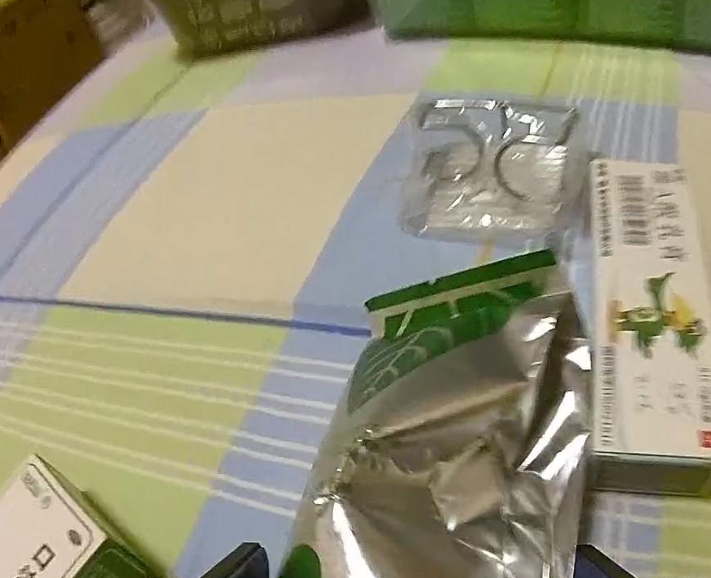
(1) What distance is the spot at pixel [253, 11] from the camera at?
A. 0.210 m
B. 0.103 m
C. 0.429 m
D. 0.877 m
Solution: C.
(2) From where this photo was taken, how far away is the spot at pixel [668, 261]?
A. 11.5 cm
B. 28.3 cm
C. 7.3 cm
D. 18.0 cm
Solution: D.
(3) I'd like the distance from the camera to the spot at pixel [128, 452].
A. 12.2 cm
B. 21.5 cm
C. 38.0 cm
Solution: B.
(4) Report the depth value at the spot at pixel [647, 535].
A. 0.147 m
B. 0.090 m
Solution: A.
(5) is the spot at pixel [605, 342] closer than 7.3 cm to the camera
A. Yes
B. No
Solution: B.
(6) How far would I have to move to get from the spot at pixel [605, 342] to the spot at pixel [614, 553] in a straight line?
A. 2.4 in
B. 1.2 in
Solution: A.
